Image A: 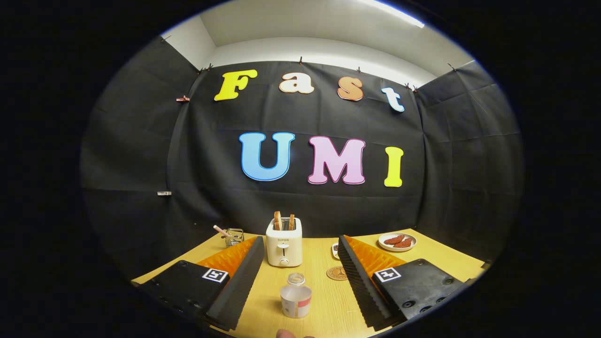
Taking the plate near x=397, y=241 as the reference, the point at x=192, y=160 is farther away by 6.5 in.
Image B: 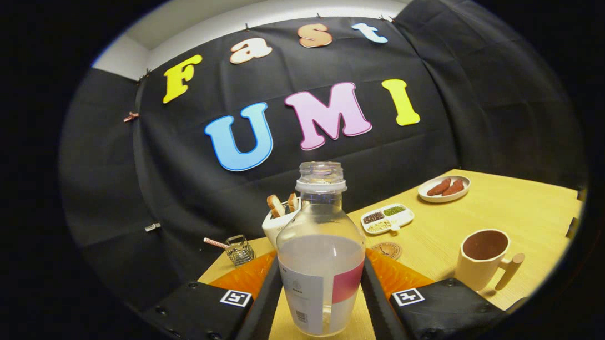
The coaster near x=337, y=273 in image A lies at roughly 15.1 in from the camera.
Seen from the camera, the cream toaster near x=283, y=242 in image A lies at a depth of 17.2 in.
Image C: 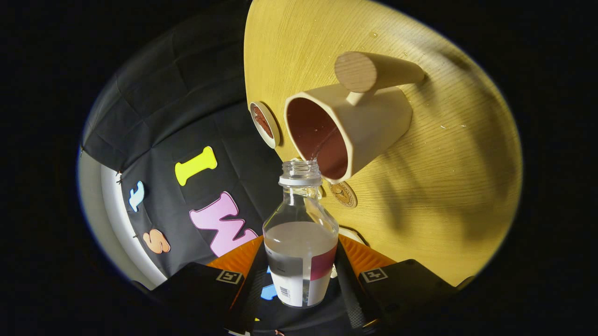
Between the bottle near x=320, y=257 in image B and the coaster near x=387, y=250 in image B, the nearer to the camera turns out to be the bottle.
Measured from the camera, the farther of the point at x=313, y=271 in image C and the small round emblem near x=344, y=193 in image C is the small round emblem near x=344, y=193 in image C.
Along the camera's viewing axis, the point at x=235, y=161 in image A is 30.4 in out.
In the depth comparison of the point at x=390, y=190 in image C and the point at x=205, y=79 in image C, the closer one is the point at x=390, y=190 in image C.
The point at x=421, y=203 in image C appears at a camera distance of 6.9 in.
